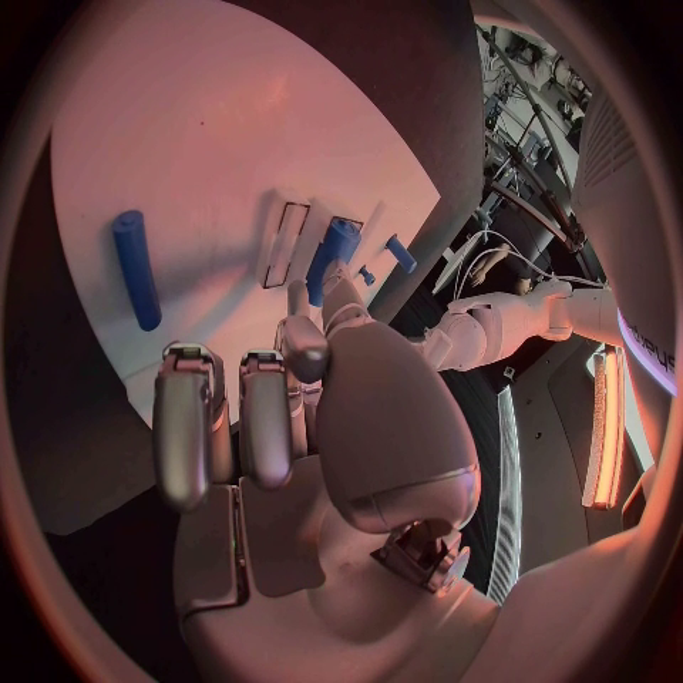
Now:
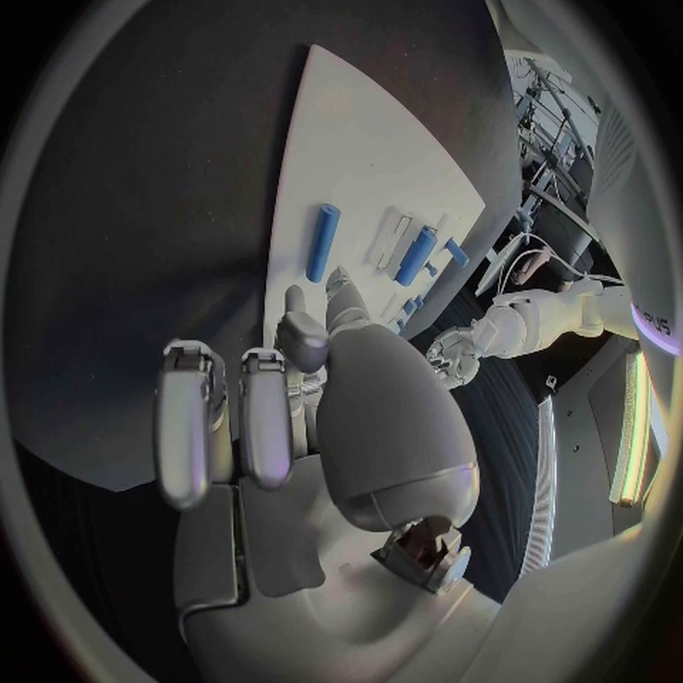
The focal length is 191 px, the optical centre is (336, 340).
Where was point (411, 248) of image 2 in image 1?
[320, 252]
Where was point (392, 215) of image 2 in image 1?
[276, 205]
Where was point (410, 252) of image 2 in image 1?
[319, 258]
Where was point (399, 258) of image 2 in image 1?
[302, 267]
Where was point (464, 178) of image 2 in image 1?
[409, 154]
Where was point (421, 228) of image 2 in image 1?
[330, 222]
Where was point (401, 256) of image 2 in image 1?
[307, 265]
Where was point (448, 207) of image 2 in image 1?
[386, 193]
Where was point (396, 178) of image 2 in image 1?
[271, 143]
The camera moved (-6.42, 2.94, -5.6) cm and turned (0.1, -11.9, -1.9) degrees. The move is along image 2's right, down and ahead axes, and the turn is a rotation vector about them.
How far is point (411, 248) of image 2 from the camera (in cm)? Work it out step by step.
In image 1: (320, 252)
Lens distortion: too large to triangulate
Estimated depth: about 18.9 cm
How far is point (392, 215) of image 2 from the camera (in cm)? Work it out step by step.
In image 1: (276, 205)
Lens distortion: too large to triangulate
Estimated depth: about 16.0 cm
